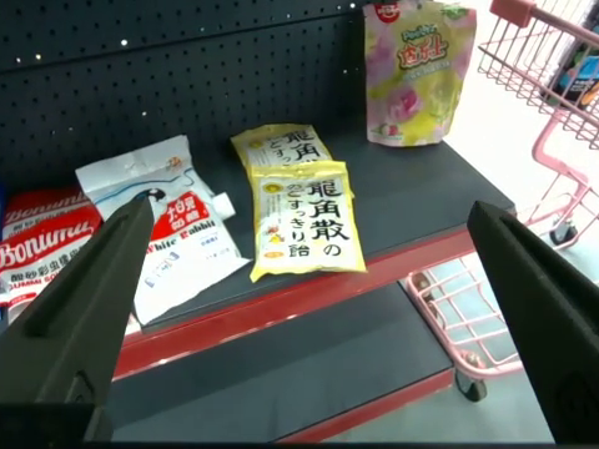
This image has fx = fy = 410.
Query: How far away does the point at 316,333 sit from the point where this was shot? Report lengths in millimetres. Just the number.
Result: 832
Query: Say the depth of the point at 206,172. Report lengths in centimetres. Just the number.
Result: 58.8
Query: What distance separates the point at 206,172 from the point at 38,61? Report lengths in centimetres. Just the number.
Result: 24.0
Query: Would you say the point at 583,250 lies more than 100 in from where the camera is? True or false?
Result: false
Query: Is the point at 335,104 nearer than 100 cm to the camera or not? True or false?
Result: true
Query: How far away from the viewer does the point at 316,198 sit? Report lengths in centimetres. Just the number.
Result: 52.8
